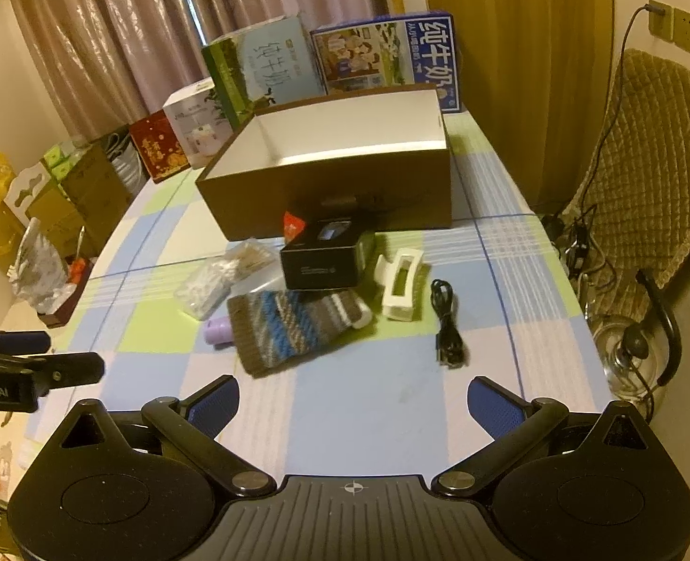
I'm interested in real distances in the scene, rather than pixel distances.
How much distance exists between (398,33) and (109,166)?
4.600ft

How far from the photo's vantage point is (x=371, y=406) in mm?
306

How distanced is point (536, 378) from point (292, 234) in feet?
1.06

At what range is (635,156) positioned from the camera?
0.57 m

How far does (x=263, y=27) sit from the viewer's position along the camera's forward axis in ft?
1.71

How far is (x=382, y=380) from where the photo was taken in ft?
1.05

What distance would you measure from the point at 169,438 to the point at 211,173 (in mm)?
486

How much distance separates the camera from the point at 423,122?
574mm

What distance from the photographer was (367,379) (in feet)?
1.06

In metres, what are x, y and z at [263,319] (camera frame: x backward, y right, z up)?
(-0.365, -0.086, -0.041)

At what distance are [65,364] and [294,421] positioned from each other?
216mm

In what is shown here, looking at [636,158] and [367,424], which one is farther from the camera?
[636,158]

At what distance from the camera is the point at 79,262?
104.7 centimetres

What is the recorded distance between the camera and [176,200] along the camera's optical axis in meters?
0.67

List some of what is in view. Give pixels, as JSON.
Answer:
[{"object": "coiled black cable", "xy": [448, 323]}]

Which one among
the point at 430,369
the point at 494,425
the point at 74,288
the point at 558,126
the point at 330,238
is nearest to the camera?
the point at 494,425

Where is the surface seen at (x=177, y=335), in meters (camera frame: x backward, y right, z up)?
(-0.418, -0.219, -0.069)

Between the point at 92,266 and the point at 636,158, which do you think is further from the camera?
the point at 92,266
